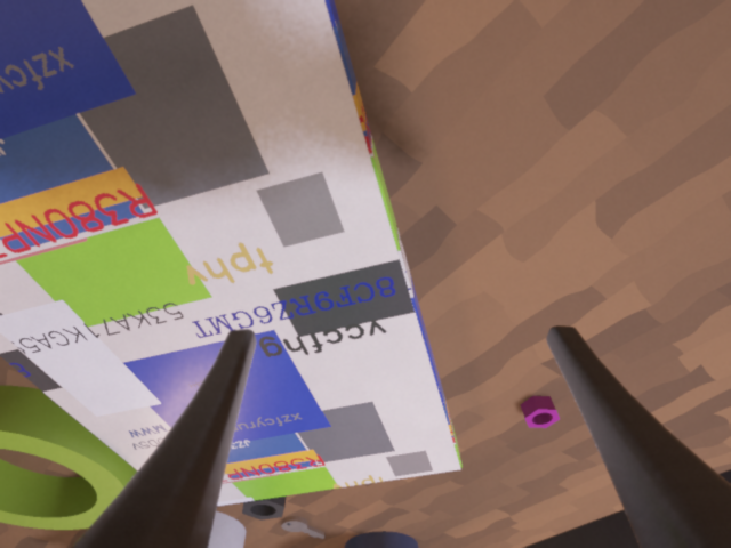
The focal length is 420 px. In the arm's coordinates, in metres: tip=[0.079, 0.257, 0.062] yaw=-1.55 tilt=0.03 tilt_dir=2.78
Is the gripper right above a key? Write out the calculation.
Key: at (300, 526)
Where the gripper would land: (390, 226)
Gap right in the image ≈ -0.052 m
Gap up in the image ≈ -0.260 m
Image right, in the arm's axes = (cos(yaw), sin(yaw)) = (cos(-1.55), sin(-1.55)) = (0.021, -1.000)
Image up, in the arm's axes = (-sin(yaw), cos(yaw)) = (1.000, 0.021)
Move = gap right * image right + gap up * image up = -0.052 * (0.021, -1.000) + (-0.260) * (1.000, 0.021) = (-0.261, 0.047) m
New position = tip + move = (0.079, 0.257) + (-0.261, 0.047) = (-0.182, 0.304) m
Length of the move = sqrt((-0.261)^2 + 0.047^2) = 0.265 m
Lined up (within 0.02 m)? 0.265 >= 0.02, so no
